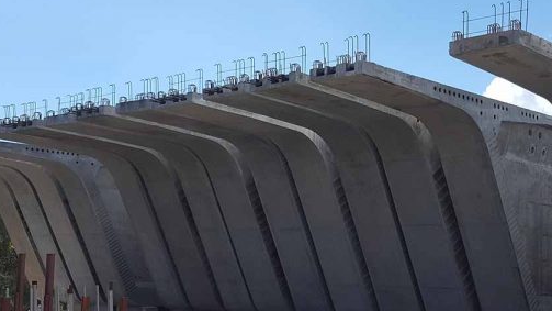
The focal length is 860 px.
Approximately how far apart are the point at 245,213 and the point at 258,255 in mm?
1676

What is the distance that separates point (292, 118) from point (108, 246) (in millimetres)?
17967

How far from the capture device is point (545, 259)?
27154 mm

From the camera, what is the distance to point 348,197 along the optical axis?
28569 mm

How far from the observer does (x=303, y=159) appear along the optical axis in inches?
1173

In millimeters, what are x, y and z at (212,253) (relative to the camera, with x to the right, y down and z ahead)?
(-2563, 3971, 35139)

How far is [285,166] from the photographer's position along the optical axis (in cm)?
3076

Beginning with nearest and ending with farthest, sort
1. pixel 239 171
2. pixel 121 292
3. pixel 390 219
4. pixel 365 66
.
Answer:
pixel 365 66
pixel 390 219
pixel 239 171
pixel 121 292

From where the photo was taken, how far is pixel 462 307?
26.9 metres

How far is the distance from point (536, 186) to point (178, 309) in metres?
18.2

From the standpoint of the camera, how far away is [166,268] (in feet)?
124

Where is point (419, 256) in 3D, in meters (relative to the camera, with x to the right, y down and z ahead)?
(4.64, 3.27, 27.37)

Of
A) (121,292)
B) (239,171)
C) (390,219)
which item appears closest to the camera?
(390,219)

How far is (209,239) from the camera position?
115 ft

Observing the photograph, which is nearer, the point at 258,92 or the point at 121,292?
the point at 258,92

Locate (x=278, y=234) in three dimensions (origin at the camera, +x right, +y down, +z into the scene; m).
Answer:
(0.09, 2.91, 31.65)

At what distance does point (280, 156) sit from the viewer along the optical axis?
3069 cm

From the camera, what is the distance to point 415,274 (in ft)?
91.8

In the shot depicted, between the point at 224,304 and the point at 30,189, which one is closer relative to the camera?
the point at 224,304

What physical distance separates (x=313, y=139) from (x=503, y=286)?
27.6 ft

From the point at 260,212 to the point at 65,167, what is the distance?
12.3 m

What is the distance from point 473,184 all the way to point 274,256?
1037 centimetres

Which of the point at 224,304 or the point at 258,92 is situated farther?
the point at 224,304
